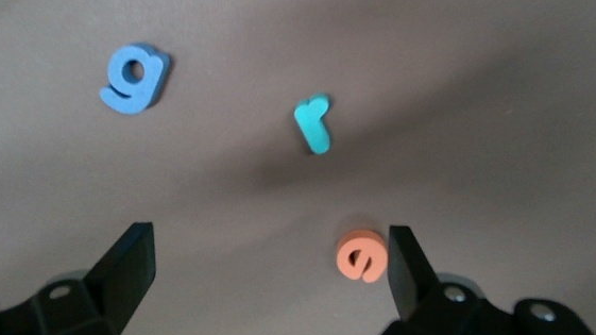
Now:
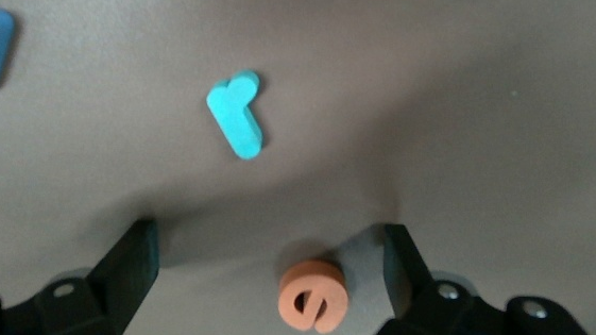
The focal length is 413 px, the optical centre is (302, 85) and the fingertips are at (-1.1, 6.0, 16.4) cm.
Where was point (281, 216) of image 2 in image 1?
[341, 194]
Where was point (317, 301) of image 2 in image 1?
[364, 258]
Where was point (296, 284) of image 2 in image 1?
[350, 244]
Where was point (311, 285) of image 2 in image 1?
[361, 246]
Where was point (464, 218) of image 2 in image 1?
[473, 201]
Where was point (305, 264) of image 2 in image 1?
[357, 230]
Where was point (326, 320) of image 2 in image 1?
[371, 273]
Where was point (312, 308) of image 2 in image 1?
[361, 263]
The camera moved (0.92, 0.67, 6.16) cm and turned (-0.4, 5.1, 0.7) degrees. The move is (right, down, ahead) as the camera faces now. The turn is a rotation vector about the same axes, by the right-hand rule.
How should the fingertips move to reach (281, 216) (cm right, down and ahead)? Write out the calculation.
Same point in image 1: (341, 194)
Lens distortion: small
Corrected for the turn = (341, 194) rotated by (0.4, -5.1, -0.7) degrees = (305, 190)
Shift in y = 190 - 216 = -26 px
Pixels from centre = 190 - 85 = 105 px
Depth = (focal length * move down - pixels from centre * move ahead) / shift = (413 * 0.67 - 105 * 6.16) / (-26) = (276.71 - 646.8) / (-26) = -370.09 / (-26) = 14.2 cm
Right of the camera = (x - centre x) * depth / focal length = (281 - 302) * 14.2 / 413 = -0.7 cm
Down from the camera = (y - centre y) * depth / focal length = (216 - 85) * 14.2 / 413 = 4.5 cm
Offset = (right, down, depth) - fingertips = (-0.7, 4.5, 14.2) - (-1.1, 6.0, 16.4) = (0.4, -1.5, -2.2) cm
Between the fingers? maybe
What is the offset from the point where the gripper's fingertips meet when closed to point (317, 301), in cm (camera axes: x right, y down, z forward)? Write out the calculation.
Same point in image 1: (364, 258)
Lens distortion: small
Corrected for the turn = (364, 258) rotated by (0.4, -5.1, -0.7) degrees = (329, 252)
Shift in y = 252 - 301 = -49 px
Pixels from centre = 252 - 85 = 167 px
Depth = (focal length * move down - pixels from centre * move ahead) / shift = (413 * 0.67 - 167 * 6.16) / (-49) = (276.71 - 1028.72) / (-49) = -752.01 / (-49) = 15.3 cm
Right of the camera = (x - centre x) * depth / focal length = (317 - 302) * 15.3 / 413 = 0.6 cm
Down from the camera = (y - centre y) * depth / focal length = (301 - 85) * 15.3 / 413 = 8.0 cm
Offset = (right, down, depth) - fingertips = (0.6, 8.0, 15.3) - (-1.1, 6.0, 16.4) = (1.7, 2.0, -1.1) cm
Between the fingers? no
